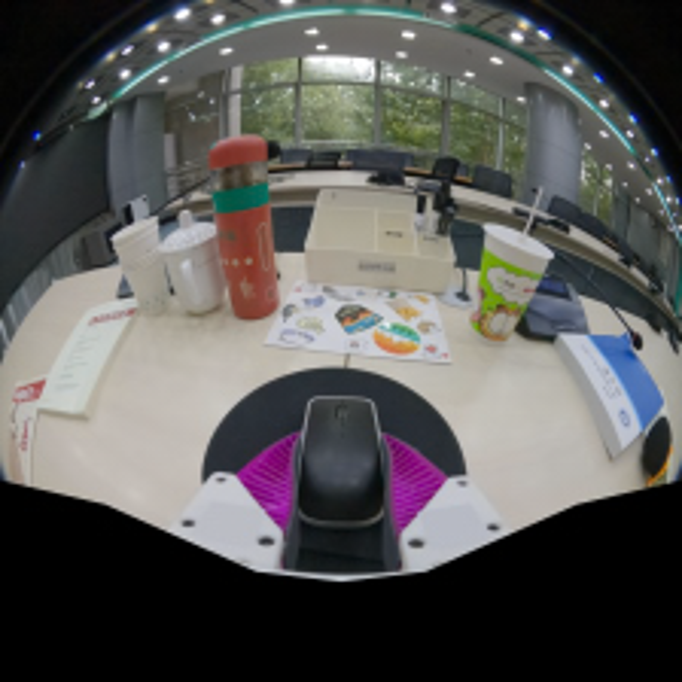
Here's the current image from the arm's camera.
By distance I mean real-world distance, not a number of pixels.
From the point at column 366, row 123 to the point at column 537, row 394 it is 5.175 m.
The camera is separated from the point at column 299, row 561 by 0.123 m.
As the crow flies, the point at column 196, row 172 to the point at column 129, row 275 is 5.427 m.
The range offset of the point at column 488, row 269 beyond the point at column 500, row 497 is 0.097 m.
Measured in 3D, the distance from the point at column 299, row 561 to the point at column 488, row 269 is 0.320 m.
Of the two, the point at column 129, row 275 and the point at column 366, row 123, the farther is the point at column 366, row 123.
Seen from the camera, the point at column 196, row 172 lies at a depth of 3.841 m.
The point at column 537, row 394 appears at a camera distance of 0.239 m.
